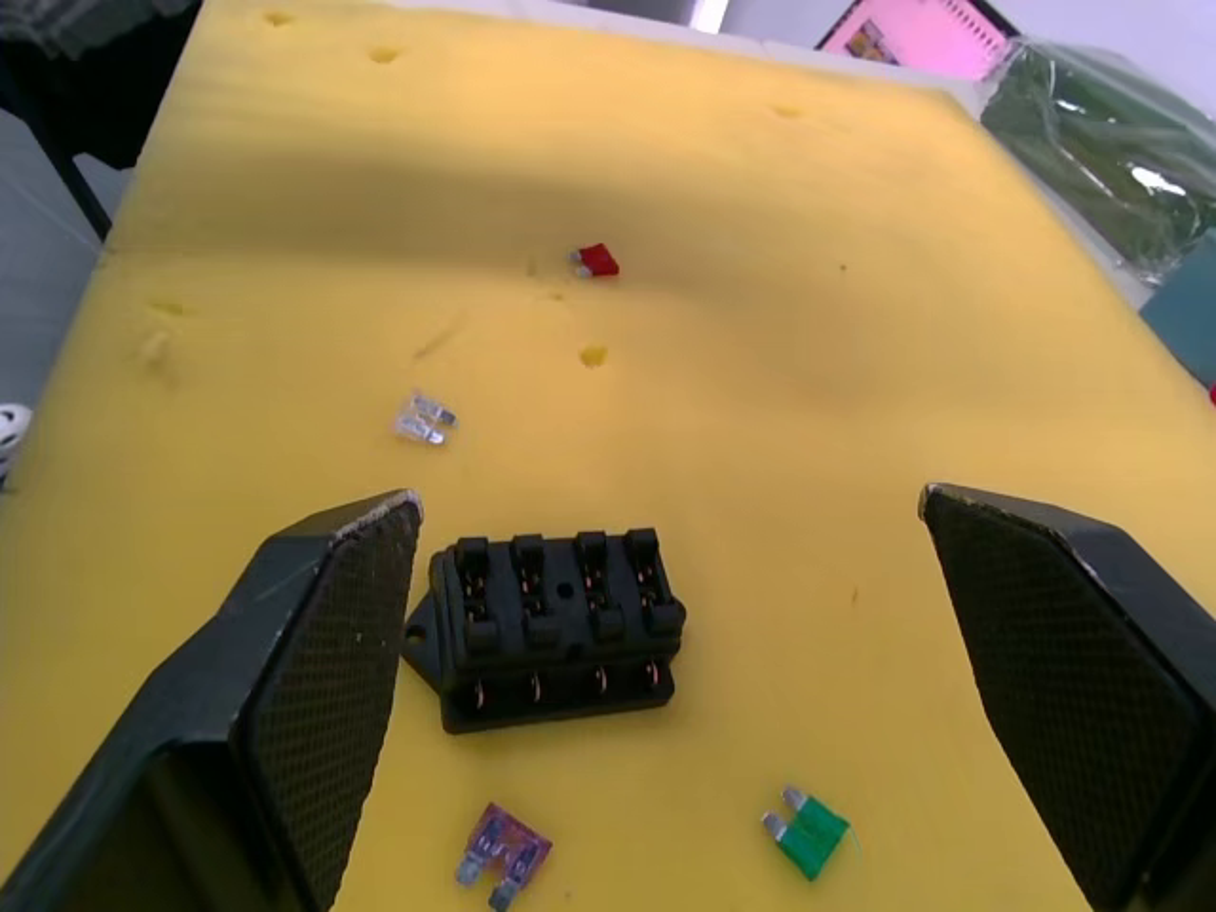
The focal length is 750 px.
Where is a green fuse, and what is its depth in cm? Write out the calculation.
Location: (808, 840)
Edges: (785, 853), (820, 803)
Apparent size = √((820 - 785)² + (853 - 803)²) = 61 px
Physical size ≈ 1.6 cm
Distance = focal length × physical size / apparent size = 750 × 1.6 / 61 = 19.7 cm
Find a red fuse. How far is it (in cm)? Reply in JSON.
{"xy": [597, 265], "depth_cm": 32.3}
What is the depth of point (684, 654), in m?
0.22
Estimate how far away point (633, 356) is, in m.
0.29
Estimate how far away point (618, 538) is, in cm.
21.5
